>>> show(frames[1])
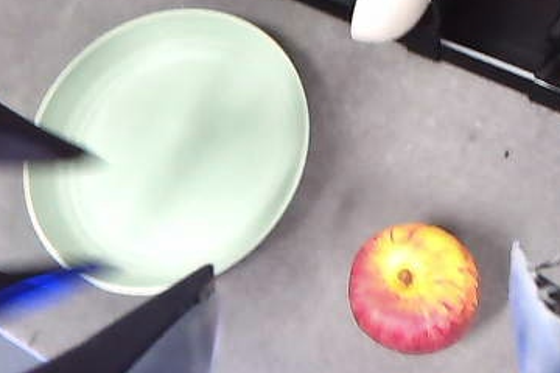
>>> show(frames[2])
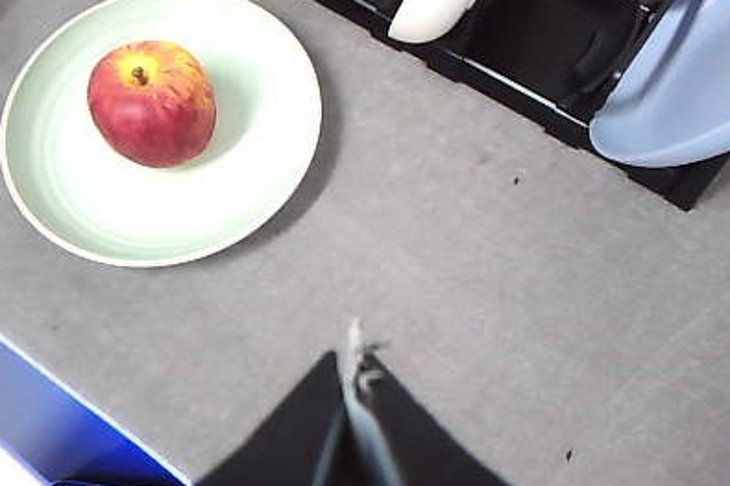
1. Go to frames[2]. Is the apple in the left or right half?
left
